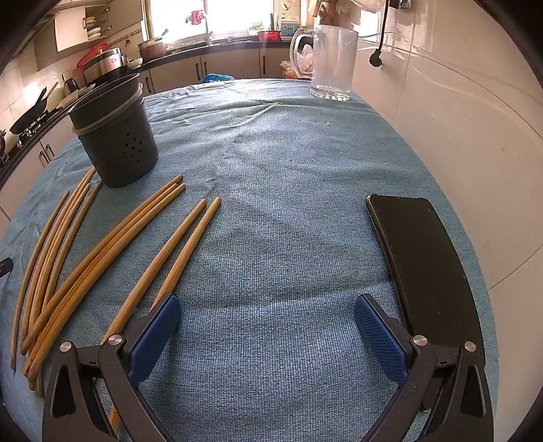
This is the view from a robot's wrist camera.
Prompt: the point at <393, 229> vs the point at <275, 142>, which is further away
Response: That would be the point at <275, 142>.

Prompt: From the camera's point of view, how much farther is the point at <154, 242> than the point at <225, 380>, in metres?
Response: It's 0.049 meters farther away.

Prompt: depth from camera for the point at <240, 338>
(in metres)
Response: The point at <240, 338> sits about 0.100 meters away.

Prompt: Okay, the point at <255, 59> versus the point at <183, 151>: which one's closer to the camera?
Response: The point at <183, 151>, it seems.

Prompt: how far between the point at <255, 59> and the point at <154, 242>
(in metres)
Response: Best guess: 1.349 meters.

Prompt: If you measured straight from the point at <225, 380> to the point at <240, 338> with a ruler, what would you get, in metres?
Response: ~0.026 meters

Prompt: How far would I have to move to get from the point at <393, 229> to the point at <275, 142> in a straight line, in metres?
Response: Close to 0.147 meters.

